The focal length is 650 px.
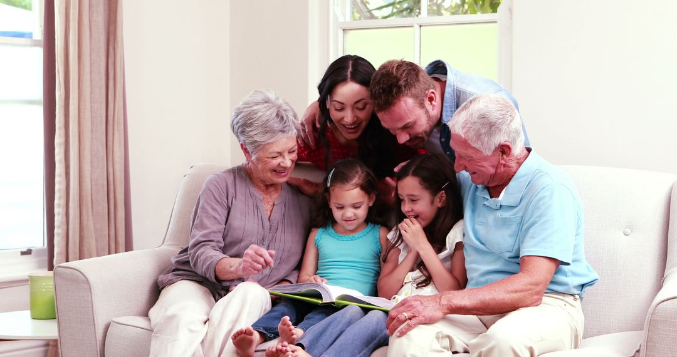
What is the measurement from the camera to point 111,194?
10.8ft

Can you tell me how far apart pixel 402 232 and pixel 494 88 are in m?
0.63

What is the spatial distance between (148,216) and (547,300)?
250cm

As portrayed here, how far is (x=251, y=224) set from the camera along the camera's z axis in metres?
2.31

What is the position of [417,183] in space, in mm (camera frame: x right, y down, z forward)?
(260, 16, 2152)

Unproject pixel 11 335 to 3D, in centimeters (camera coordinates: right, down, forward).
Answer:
(-105, 50, 209)

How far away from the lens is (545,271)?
1727 mm

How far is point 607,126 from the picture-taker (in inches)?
122

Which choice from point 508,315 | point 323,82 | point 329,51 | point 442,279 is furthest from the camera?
point 329,51

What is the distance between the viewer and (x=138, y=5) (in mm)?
3611

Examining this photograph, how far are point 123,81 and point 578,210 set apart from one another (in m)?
2.39

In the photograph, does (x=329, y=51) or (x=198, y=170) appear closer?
(x=198, y=170)

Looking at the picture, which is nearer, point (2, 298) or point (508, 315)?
point (508, 315)

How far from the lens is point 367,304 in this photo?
1.94 m

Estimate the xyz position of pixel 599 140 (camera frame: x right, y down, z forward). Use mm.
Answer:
(1250, -182, 3123)

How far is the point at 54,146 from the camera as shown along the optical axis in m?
3.14

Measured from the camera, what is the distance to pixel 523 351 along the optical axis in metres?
1.60

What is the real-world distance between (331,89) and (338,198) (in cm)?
40

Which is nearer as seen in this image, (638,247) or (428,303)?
(428,303)

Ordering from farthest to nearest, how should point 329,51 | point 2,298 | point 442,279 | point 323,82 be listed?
point 329,51, point 2,298, point 323,82, point 442,279

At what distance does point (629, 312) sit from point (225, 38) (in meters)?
2.96

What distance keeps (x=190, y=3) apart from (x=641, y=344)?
320 centimetres

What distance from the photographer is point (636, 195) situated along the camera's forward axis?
2.16 m
